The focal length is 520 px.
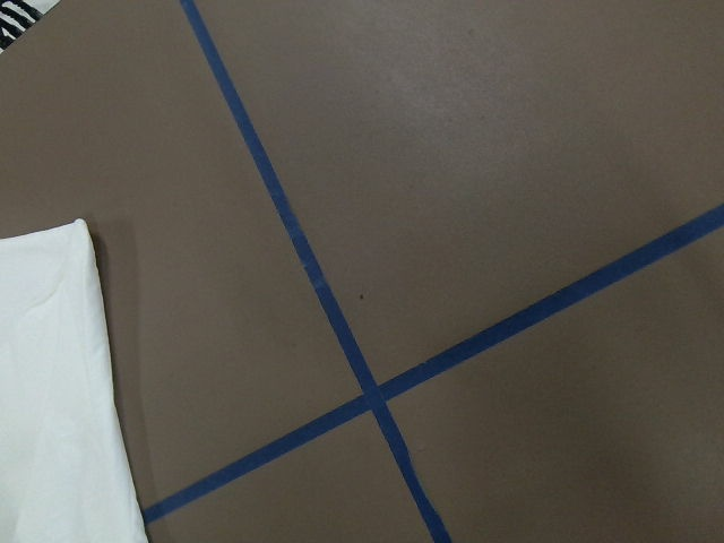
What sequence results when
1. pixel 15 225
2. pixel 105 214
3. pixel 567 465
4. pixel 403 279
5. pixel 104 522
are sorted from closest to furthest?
pixel 567 465, pixel 403 279, pixel 104 522, pixel 105 214, pixel 15 225

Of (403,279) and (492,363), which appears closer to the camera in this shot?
(492,363)

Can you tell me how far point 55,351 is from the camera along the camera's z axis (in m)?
0.388

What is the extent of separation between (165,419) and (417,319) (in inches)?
7.45

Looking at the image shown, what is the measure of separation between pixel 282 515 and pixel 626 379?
8.50 inches

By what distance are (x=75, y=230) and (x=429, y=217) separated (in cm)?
26.4

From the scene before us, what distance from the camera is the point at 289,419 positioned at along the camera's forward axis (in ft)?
1.080

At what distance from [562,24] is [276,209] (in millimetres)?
206

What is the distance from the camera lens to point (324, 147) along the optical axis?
34.1 cm

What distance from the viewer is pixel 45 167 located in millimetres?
420

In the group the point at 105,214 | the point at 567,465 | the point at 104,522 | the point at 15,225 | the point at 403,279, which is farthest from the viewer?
the point at 15,225

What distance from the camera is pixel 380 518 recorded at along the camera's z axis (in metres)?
0.304

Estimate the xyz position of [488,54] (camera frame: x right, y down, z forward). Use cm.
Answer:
(7.5, -12.9, 31.3)

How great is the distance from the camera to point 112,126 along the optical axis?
0.402 meters

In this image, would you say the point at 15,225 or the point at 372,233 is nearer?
the point at 372,233

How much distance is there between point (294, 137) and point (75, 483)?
284 millimetres

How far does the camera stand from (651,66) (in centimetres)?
28.3

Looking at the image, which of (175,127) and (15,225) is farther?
(15,225)

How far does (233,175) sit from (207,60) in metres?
0.092

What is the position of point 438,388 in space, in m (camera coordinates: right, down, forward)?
(0.043, 0.069, 0.302)

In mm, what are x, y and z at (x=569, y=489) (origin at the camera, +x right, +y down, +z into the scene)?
(108, 115, 274)

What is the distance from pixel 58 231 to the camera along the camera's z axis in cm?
40.5

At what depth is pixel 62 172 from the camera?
0.413m
